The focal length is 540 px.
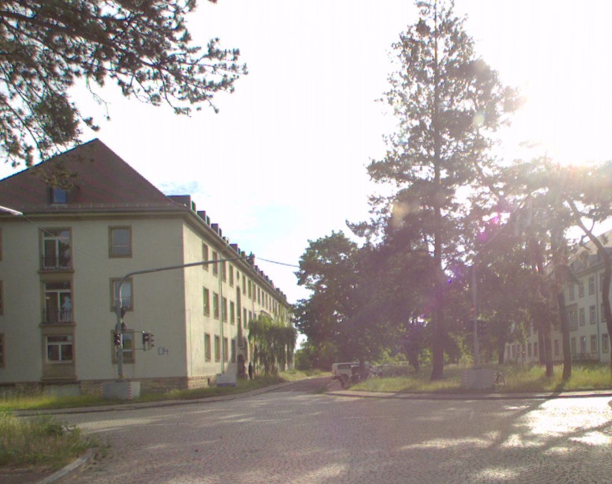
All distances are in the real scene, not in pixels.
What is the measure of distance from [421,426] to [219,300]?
3597 cm

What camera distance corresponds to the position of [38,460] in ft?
28.4

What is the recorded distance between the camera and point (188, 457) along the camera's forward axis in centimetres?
931

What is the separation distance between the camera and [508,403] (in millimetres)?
17623

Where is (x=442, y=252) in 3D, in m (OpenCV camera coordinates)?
(8.93, 0.57, 34.70)

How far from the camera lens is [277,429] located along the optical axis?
12672mm

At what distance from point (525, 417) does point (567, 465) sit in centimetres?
669

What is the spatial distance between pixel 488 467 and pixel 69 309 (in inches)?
1598

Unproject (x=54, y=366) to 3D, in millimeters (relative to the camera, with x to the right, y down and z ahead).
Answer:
(-16306, 8260, 37471)

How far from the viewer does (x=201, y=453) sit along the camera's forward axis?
9.78m

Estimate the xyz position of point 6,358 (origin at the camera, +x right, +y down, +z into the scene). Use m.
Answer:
(-19.33, 7.78, 37.93)

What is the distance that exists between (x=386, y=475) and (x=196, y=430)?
780 centimetres

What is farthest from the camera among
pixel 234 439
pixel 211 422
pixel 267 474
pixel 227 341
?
pixel 227 341

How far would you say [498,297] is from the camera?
32.2 m

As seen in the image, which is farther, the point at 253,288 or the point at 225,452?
the point at 253,288

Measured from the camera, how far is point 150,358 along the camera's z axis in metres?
37.0

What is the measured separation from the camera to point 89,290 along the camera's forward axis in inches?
1512

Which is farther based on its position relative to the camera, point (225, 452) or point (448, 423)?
point (448, 423)

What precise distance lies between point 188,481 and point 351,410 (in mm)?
10691

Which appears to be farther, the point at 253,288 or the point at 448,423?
the point at 253,288

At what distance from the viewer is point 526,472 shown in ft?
21.3

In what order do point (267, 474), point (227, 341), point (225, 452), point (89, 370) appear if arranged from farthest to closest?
point (227, 341) → point (89, 370) → point (225, 452) → point (267, 474)

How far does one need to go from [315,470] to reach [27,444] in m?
5.17
